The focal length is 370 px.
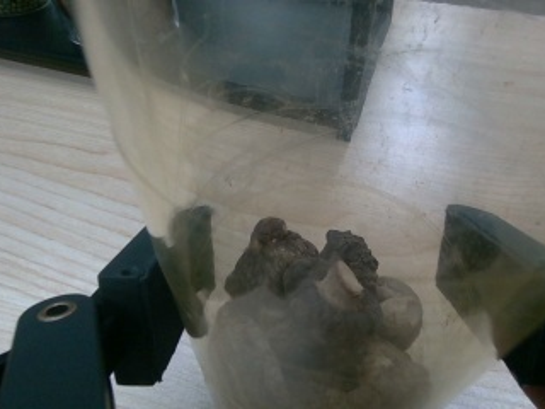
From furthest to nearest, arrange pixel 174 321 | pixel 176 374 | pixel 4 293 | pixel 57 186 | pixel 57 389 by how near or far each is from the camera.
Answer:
pixel 57 186
pixel 4 293
pixel 176 374
pixel 174 321
pixel 57 389

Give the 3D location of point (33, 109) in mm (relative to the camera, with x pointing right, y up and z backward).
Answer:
(-147, 59, -237)

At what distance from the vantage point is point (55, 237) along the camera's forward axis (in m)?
0.166

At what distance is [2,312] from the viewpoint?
0.467 feet

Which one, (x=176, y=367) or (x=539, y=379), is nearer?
(x=539, y=379)

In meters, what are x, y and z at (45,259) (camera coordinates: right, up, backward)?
(-0.094, -0.023, -0.159)

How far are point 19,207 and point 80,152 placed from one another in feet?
0.141

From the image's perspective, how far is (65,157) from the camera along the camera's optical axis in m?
0.205

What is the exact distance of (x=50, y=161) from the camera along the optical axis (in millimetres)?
203

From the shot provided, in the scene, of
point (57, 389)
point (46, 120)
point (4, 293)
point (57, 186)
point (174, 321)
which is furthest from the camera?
point (46, 120)

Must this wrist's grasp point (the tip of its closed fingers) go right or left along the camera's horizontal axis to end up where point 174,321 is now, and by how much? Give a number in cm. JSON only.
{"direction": "left", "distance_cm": 3.5}

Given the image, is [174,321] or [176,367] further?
[176,367]

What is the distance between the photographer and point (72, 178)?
19.4 centimetres

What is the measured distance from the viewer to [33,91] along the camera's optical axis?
0.825ft

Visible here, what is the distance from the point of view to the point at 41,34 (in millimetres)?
292

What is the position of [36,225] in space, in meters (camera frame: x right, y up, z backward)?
(-0.105, -0.010, -0.172)

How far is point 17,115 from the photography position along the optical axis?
0.233 m

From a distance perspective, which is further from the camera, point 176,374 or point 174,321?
point 176,374

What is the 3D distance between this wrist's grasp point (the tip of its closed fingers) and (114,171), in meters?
0.131

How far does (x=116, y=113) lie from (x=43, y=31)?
14.2cm

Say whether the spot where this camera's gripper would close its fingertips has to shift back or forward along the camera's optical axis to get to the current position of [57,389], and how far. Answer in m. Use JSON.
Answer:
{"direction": "back", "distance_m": 0.064}

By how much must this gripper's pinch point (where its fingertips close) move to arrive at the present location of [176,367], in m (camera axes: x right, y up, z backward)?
(-0.048, -0.049, -0.015)

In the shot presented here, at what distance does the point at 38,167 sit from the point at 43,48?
0.130 m

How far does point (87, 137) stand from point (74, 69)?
81 millimetres

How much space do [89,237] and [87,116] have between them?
10.0 cm

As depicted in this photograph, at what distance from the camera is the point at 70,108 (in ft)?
0.781
